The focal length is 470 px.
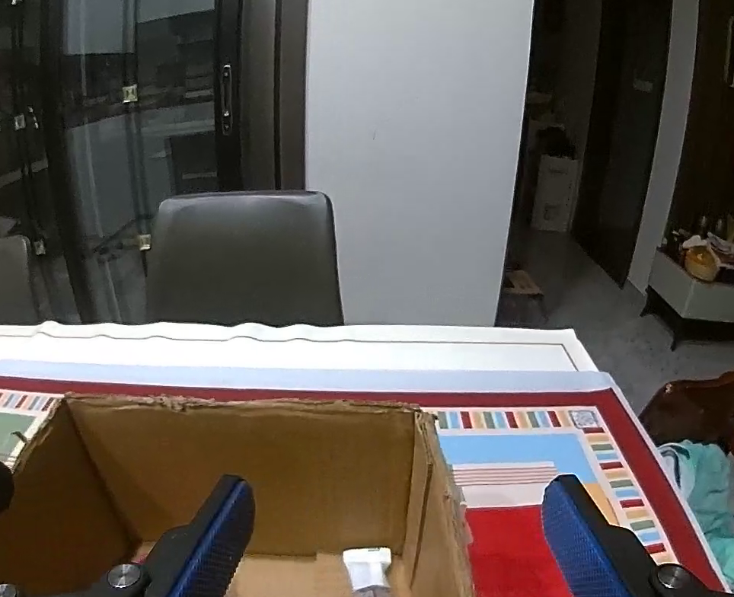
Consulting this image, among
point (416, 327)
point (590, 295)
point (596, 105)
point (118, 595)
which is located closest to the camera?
point (118, 595)

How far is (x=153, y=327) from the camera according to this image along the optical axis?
0.63 metres

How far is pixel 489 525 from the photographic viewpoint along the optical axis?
339 millimetres

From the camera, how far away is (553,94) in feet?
11.10

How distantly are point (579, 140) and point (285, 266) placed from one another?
9.892 feet

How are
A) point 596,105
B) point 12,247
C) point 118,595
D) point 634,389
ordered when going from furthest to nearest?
point 596,105 → point 634,389 → point 12,247 → point 118,595

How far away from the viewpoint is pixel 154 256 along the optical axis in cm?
86.8

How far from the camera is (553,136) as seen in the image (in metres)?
3.23

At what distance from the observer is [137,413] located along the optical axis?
25.3 cm

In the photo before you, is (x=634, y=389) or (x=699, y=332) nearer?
(x=634, y=389)

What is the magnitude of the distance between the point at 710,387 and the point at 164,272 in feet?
3.23

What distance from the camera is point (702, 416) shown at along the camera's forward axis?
58.0cm

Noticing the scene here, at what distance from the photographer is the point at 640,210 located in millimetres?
2343

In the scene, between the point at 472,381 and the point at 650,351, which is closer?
the point at 472,381

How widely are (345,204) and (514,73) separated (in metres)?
0.60

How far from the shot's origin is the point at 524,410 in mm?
474

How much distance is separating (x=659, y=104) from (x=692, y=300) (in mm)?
1141

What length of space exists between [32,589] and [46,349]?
0.50 m

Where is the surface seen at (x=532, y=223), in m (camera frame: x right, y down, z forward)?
(1.229, -0.583, 3.352)

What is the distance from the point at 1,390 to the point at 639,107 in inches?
121.97

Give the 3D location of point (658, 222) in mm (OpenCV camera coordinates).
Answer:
(1536, -446, 2145)

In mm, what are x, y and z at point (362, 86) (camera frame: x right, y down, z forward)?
(-20, -565, 1161)

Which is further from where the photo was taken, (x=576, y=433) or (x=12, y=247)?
(x=12, y=247)
